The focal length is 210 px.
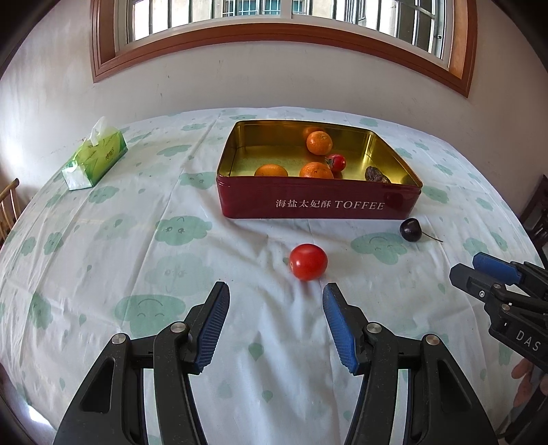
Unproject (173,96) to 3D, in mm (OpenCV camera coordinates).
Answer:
(-365, -486, 574)

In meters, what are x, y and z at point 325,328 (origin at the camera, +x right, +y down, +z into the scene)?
(0.038, 0.074, 0.146)

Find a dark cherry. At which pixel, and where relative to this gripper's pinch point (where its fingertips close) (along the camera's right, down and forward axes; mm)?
[410,230], offset (151, -36, 69)

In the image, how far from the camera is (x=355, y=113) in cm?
62.7

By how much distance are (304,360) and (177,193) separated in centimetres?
24.0

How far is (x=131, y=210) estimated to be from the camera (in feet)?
0.753

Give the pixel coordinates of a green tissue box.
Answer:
(96,159)

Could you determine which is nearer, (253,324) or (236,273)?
(253,324)

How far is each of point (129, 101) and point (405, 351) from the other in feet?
3.185

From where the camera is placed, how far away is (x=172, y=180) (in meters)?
0.272

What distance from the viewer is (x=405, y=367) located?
6.0 centimetres

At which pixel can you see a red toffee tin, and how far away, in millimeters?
[318,202], 211 millimeters

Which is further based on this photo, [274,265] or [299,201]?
[299,201]

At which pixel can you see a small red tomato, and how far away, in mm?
[337, 163], 281 mm

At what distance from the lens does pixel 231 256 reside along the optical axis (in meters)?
0.190

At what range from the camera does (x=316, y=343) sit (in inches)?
5.42

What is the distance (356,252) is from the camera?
7.73 inches

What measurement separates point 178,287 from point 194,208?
0.336 feet

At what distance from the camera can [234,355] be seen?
12.9cm

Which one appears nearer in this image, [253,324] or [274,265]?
[253,324]
